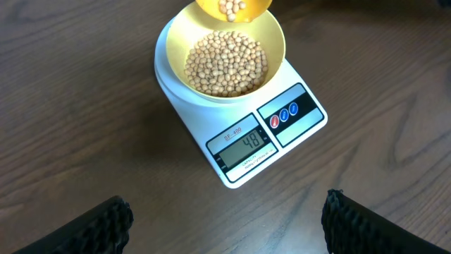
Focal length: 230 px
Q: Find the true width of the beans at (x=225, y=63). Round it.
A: 9 cm
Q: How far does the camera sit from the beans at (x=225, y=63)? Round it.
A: 26 cm
